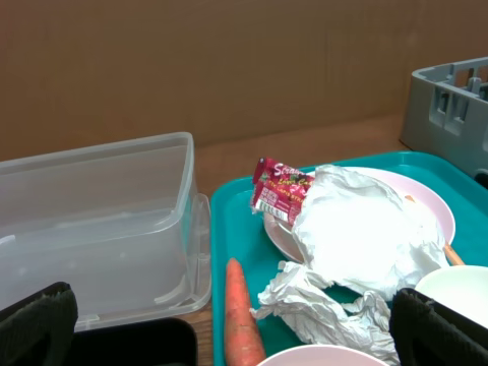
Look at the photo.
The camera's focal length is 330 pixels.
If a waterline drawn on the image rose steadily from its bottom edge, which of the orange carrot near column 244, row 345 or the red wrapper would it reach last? the red wrapper
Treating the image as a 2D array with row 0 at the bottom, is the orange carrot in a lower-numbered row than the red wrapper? yes
